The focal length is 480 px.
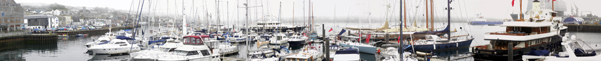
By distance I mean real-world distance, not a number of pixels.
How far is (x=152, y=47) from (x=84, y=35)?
1456 inches

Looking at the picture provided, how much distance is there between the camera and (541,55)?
20.6 metres

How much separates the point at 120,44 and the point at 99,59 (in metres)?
2.66

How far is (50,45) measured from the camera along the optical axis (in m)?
46.7

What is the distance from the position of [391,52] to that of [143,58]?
14.1 metres

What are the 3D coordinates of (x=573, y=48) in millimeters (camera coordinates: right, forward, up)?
(12206, 21500, -806)

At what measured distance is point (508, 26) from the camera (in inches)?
967

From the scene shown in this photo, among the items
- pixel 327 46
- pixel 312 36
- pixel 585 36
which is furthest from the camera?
pixel 585 36

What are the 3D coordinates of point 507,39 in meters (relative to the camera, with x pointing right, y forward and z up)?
(10.15, 23.59, -0.44)

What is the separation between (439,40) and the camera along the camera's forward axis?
111ft

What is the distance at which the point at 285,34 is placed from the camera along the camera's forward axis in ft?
187

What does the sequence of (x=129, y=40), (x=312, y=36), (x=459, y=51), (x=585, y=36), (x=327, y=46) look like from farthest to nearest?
(x=585, y=36)
(x=312, y=36)
(x=129, y=40)
(x=459, y=51)
(x=327, y=46)

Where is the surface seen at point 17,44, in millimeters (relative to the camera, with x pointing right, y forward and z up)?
(-27294, 46344, -1331)

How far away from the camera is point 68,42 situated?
52.2 meters

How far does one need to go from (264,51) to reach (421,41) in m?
11.6

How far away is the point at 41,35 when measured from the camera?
5144 cm

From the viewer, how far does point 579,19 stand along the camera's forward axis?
214ft

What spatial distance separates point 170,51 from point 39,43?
27.7 meters

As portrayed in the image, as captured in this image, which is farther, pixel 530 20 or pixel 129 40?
pixel 129 40

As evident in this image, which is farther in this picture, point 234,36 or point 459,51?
point 234,36

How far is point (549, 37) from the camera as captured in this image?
85.7ft

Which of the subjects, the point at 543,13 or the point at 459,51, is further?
the point at 459,51

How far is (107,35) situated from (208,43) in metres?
28.0
